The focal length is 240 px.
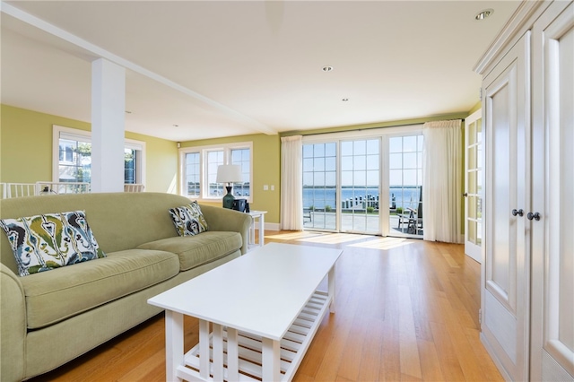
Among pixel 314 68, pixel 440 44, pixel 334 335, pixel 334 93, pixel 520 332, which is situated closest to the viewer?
pixel 520 332

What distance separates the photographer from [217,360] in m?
1.06

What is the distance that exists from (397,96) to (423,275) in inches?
95.5

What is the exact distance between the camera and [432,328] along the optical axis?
165cm

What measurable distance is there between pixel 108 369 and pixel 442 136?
5103 millimetres

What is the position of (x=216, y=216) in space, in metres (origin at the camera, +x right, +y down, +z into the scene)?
(-0.86, 0.31, 2.90)

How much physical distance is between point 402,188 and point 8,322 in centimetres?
504

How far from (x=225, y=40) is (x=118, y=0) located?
783 millimetres

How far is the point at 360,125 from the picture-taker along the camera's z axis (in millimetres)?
4938

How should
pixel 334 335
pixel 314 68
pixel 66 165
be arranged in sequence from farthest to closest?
pixel 66 165 → pixel 314 68 → pixel 334 335

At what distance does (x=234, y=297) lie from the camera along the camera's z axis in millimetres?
1141

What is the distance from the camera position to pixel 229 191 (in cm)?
362

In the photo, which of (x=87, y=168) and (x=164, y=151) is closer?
(x=87, y=168)

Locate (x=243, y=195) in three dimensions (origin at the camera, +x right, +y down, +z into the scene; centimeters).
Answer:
(-110, 13, 604)

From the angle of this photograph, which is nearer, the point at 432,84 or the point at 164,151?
the point at 432,84

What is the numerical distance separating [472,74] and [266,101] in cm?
263

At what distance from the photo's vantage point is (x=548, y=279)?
0.93m

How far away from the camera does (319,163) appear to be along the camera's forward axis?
17.6 feet

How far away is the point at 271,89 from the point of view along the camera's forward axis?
3193 mm

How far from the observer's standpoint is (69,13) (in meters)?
1.82

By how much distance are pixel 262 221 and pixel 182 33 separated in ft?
8.36

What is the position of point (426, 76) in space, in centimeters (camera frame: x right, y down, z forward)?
(165, -136, 282)

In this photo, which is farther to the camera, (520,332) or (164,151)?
(164,151)
